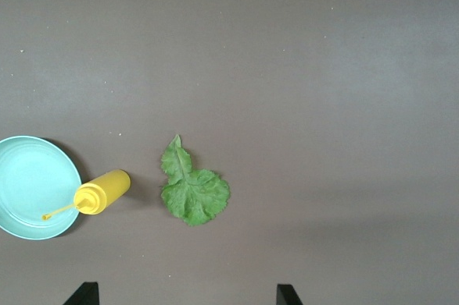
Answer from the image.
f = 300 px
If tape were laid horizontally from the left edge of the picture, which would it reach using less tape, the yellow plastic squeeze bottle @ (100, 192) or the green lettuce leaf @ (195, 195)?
the yellow plastic squeeze bottle
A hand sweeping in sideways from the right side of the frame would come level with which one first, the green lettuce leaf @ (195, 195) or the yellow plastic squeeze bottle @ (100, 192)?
the green lettuce leaf
